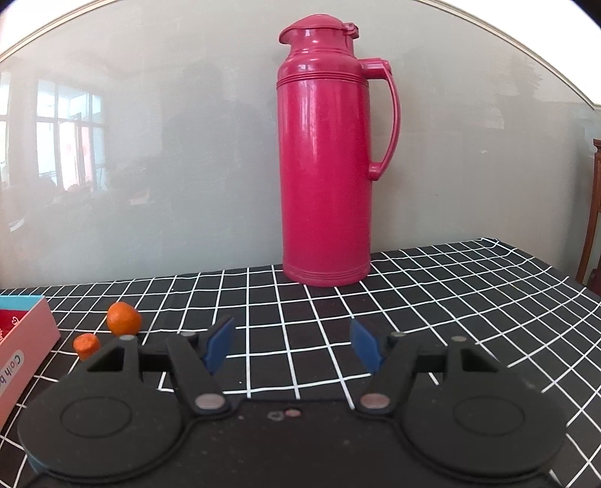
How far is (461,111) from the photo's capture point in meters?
0.439

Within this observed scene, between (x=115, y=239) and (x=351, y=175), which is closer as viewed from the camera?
(x=351, y=175)

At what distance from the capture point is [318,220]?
354 millimetres

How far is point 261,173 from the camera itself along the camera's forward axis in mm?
427

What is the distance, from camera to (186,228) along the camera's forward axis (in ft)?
1.424

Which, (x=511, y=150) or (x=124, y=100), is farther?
(x=511, y=150)

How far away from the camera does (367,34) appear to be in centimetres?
36.8

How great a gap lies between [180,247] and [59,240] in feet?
0.857

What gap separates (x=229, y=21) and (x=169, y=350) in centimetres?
48.8

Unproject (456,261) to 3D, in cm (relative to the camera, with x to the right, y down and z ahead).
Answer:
(27.8, 1.1, 42.1)

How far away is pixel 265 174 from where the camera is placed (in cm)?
42.9

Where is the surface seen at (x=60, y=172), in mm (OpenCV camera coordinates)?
(-420, -150, 355)

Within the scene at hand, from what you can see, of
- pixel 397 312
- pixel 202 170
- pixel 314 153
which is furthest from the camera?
pixel 202 170

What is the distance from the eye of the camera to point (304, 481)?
36 millimetres

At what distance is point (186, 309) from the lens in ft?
1.064

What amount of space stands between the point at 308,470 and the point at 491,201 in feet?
2.224

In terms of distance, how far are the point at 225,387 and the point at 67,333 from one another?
236 mm

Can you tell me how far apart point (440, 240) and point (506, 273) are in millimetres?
176

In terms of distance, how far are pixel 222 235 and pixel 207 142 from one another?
153mm

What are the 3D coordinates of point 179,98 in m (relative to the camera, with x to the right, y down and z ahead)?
(-0.180, -0.247, 0.364)

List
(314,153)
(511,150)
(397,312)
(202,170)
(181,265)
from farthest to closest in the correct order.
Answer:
(511,150) → (181,265) → (202,170) → (314,153) → (397,312)

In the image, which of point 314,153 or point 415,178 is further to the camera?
point 415,178

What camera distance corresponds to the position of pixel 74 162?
0.357 metres
